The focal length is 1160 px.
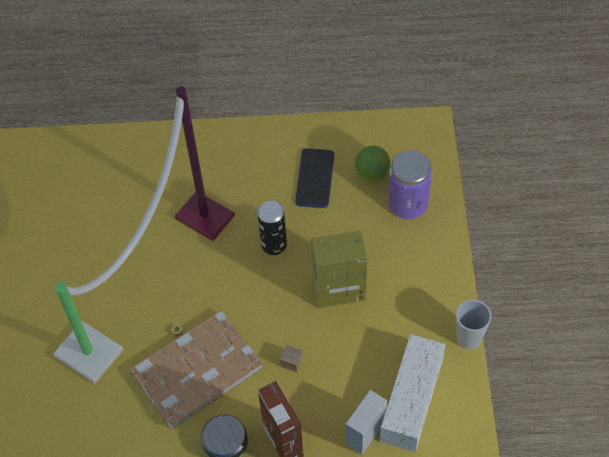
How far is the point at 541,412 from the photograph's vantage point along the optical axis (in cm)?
301.1

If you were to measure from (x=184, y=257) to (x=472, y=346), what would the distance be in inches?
24.15

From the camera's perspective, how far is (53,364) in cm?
227.2

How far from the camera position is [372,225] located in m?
2.419

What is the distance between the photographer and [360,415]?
209.0 centimetres

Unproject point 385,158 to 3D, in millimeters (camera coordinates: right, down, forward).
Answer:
(170, -146, 2434)

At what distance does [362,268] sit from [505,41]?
1689 mm

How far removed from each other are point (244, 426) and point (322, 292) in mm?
303

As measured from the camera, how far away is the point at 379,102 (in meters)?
3.558

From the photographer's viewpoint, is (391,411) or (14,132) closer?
(391,411)

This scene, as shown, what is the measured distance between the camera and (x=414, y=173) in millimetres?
2314

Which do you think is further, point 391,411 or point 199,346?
point 199,346

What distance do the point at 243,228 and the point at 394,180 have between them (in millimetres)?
336

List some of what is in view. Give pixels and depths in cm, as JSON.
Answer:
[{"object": "book", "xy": [196, 369], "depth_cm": 223.5}]

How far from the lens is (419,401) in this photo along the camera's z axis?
2133mm

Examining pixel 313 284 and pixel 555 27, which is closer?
pixel 313 284

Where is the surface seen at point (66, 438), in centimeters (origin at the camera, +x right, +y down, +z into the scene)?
(-44.9, 39.5, 219.0)

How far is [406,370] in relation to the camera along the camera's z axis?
2166 mm
